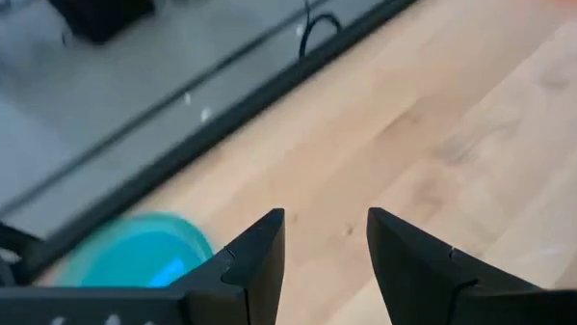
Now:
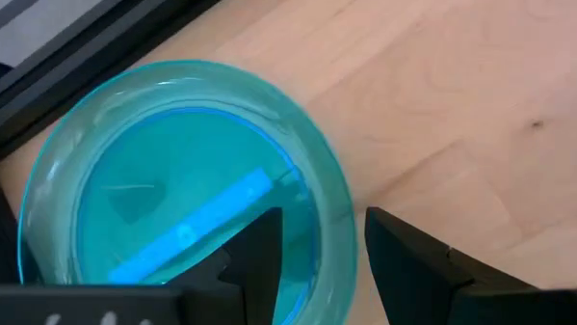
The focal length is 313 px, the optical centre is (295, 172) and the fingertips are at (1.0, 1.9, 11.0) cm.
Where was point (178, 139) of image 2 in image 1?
[131, 251]
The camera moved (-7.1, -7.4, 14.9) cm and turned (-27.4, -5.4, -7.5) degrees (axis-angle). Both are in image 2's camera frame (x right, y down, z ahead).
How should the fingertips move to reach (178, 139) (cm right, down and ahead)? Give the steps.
Same point in image 1: (131, 251)
Lens distortion: small
Without the rotation = (131, 251) rotated by (27.4, 5.4, 7.5) degrees = (167, 79)
Parallax in y = 79 - 139 = -60 px
Pixels from centre = 79 - 172 = -93 px
Depth = (focal length × move down - pixels from centre × move ahead) / parallax = (313 × (-7.4) - (-93) × 14.9) / (-60) = (-2316.2 - (-1385.7)) / (-60) = -930.5 / (-60) = 15.5 cm
Right of the camera = (x - centre x) × depth / focal length = (178 - 295) × 15.5 / 313 = -5.8 cm
Down from the camera = (y - centre y) × depth / focal length = (139 - 172) × 15.5 / 313 = -1.6 cm
Offset = (right, down, depth) - fingertips = (-5.8, -1.6, 15.5) - (1.0, 1.9, 11.0) = (-6.8, -3.5, 4.5) cm
If I closed now, would that point be between the fingertips? no
